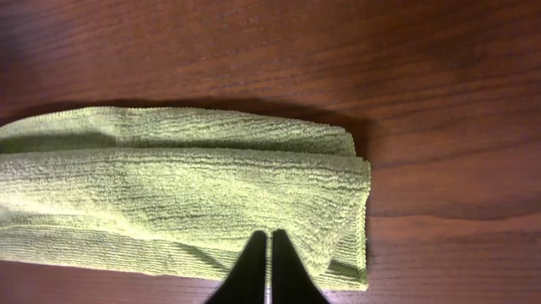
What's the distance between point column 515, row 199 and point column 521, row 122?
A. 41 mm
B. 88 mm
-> A
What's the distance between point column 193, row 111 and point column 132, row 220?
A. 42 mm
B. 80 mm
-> B
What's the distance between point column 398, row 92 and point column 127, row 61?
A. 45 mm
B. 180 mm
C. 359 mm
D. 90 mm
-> B
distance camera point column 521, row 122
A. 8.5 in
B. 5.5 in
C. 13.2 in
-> B
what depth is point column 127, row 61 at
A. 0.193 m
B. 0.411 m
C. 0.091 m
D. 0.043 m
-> A
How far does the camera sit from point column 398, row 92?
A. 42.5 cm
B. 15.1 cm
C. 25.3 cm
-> B
